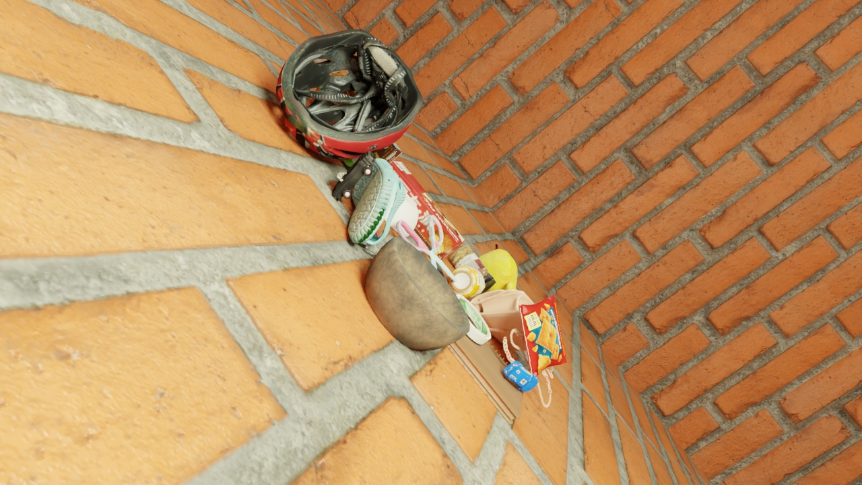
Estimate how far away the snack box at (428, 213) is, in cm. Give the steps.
Edges: (390, 162), (458, 247)
Real size across the view ≈ 23.5 cm
Size in pixels = √((458 − 390)² + (247 − 162)²) = 109 px
Focal length ≈ 620 px
Depth = focal length × real size / size in pixels = 620 × 23.5 / 109 = 133.7 cm
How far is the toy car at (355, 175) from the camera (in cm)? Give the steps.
Edges: (374, 154), (335, 199)
Real size across the view ≈ 9.4 cm
Size in pixels = √((374 − 335)² + (199 − 154)²) = 60 px
Depth = focal length × real size / size in pixels = 620 × 9.4 / 60 = 97.1 cm
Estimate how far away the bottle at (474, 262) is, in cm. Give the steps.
Edges: (457, 248), (488, 289)
Real size across the view ≈ 11.4 cm
Size in pixels = √((488 − 457)² + (289 − 248)²) = 51 px
Depth = focal length × real size / size in pixels = 620 × 11.4 / 51 = 138.6 cm
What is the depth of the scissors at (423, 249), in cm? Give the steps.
Edges: (397, 222), (456, 282)
Real size across the view ≈ 15.9 cm
Size in pixels = √((456 − 397)² + (282 − 222)²) = 84 px
Depth = focal length × real size / size in pixels = 620 × 15.9 / 84 = 117.4 cm
